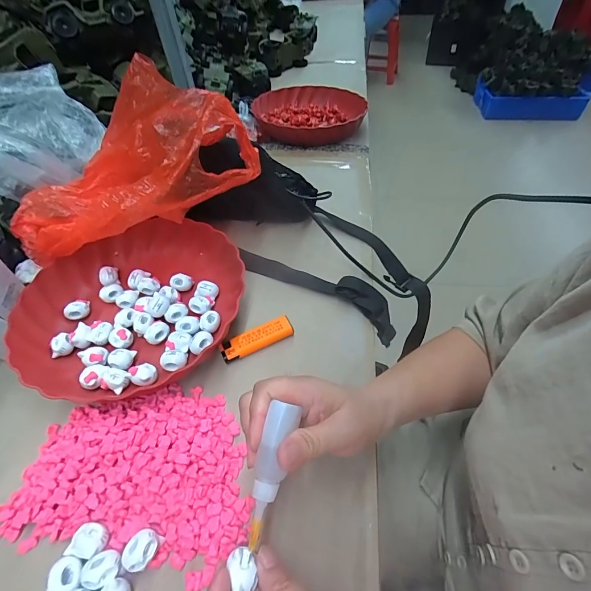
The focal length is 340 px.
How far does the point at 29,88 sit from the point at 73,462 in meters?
0.453

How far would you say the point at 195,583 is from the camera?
24.6cm

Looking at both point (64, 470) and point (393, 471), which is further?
point (393, 471)

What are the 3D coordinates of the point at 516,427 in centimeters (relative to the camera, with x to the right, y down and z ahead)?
(15.2, 9.0, 23.1)

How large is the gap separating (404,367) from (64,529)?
1.025 feet

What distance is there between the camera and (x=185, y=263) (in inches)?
17.98

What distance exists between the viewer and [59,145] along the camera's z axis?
0.463 m

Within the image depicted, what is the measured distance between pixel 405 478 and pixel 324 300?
8.75 inches

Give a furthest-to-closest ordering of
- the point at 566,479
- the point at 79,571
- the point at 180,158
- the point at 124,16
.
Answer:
the point at 124,16 > the point at 180,158 > the point at 79,571 > the point at 566,479

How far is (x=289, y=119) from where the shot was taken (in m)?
0.747

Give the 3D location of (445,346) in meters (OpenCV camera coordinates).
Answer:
(0.154, 0.052, 0.347)

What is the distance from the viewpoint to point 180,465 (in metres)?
0.279

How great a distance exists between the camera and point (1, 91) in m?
0.422

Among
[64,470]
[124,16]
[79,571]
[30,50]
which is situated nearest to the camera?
[79,571]

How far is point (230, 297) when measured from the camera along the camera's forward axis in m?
0.411

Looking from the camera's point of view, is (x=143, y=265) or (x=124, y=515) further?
(x=143, y=265)

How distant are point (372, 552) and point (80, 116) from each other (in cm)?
60.5

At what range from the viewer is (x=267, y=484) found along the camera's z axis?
229mm

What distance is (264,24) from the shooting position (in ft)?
4.048

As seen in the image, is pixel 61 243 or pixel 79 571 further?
pixel 61 243

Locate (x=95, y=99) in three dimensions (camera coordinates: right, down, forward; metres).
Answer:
(-0.386, -0.380, 0.670)

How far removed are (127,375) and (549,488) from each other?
35.3 centimetres

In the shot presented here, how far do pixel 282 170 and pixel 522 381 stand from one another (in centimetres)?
38.9
